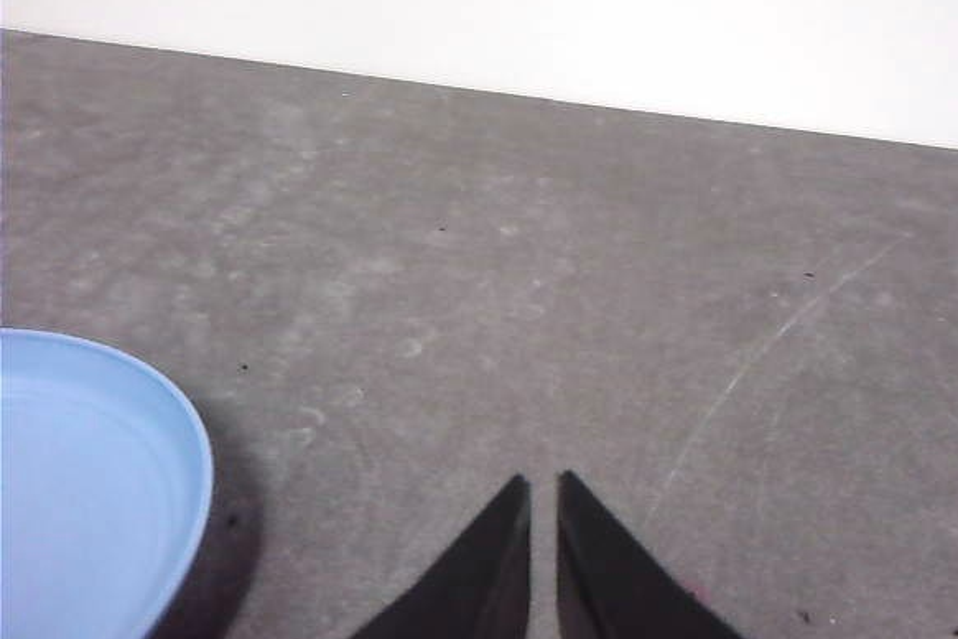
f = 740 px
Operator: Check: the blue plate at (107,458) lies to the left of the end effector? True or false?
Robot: True.
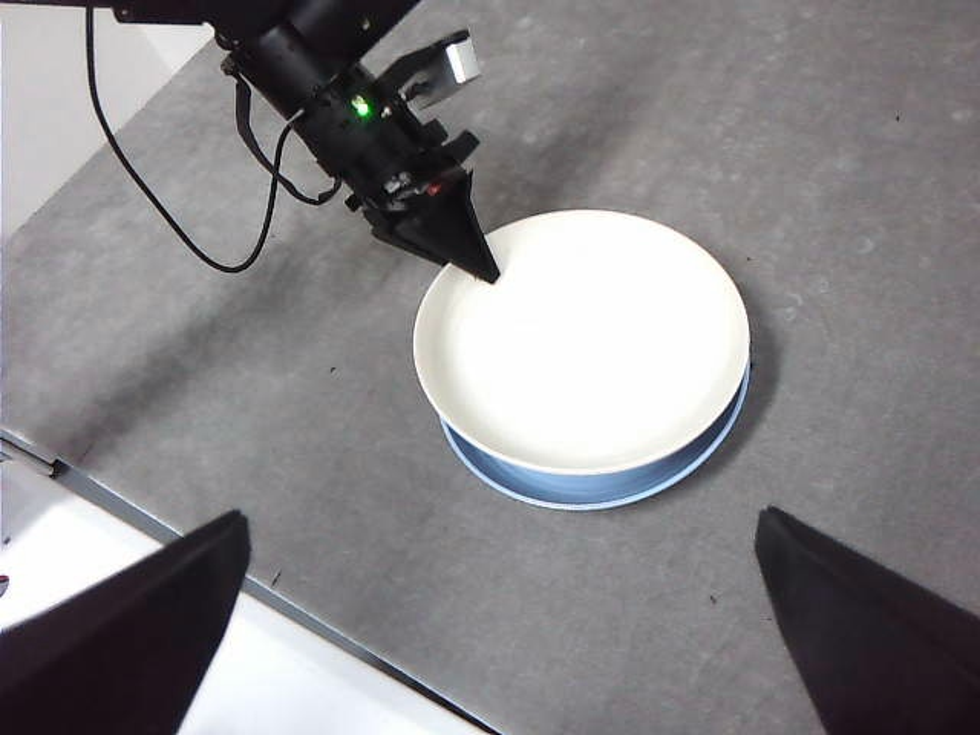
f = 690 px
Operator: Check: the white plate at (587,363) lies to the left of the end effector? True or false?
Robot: False.
